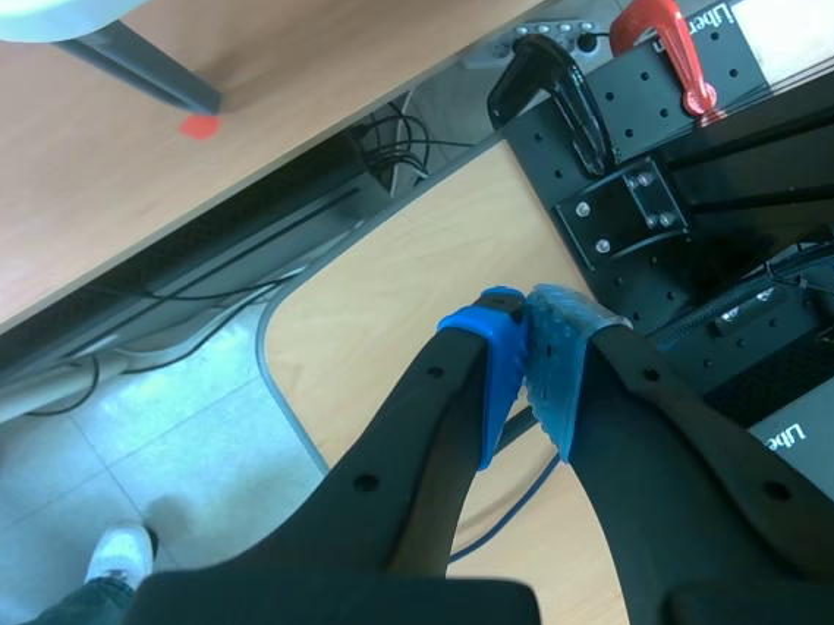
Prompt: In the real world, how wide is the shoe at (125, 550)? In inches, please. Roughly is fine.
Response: 4 inches

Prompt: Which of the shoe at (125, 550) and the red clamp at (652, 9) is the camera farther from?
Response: The shoe

